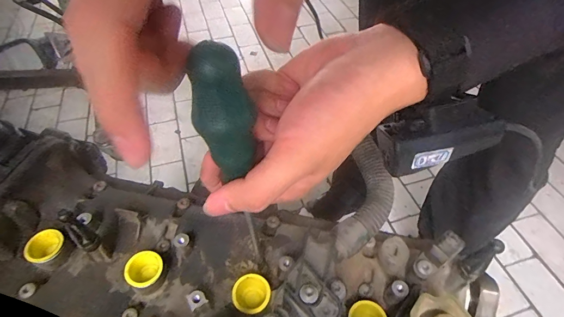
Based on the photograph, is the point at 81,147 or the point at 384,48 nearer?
the point at 384,48

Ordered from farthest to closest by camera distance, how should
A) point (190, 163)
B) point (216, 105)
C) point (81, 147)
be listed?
1. point (190, 163)
2. point (81, 147)
3. point (216, 105)

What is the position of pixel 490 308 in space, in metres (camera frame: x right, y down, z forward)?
(0.169, 0.122, 0.277)

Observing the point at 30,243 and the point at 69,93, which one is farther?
the point at 69,93

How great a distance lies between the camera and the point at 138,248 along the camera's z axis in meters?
0.297

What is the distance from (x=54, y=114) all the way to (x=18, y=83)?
0.703 feet

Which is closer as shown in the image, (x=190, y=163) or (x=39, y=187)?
(x=39, y=187)

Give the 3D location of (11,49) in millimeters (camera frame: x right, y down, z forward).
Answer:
(-1043, -418, 1315)

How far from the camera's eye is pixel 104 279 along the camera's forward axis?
10.91 inches

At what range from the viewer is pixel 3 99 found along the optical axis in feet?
4.177

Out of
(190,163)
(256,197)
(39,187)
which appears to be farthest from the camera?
(190,163)

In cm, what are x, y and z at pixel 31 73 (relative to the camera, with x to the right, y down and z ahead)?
(-94.6, -31.9, 128.9)

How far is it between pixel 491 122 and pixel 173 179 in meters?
1.013

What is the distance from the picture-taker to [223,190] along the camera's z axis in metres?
0.192

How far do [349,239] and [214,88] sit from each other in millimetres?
165

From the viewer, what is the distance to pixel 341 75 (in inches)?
7.42

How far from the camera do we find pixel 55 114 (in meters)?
1.236

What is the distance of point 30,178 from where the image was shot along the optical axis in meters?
0.300

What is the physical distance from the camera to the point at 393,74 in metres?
0.183

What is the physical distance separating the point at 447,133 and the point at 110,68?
18.2cm

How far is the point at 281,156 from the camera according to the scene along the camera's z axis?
0.182 m

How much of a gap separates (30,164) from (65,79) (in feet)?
4.131

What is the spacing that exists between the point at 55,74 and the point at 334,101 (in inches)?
58.85
